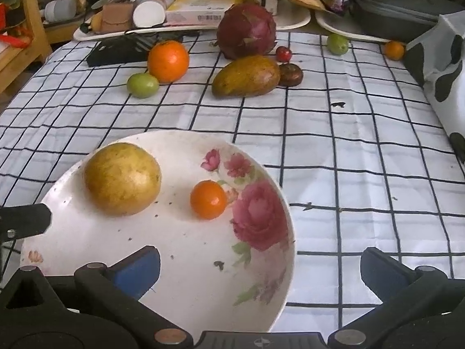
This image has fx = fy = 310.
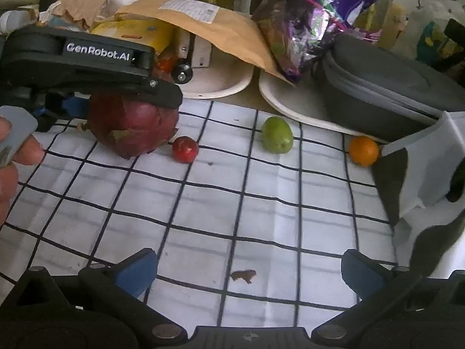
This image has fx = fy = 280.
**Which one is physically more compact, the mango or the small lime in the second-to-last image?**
small lime

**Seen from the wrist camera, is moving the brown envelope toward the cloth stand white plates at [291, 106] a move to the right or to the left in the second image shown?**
right

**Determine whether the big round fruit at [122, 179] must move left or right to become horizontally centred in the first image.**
right

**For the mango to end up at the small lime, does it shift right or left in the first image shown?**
left

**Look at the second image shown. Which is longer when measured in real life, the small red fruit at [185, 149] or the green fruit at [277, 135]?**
green fruit

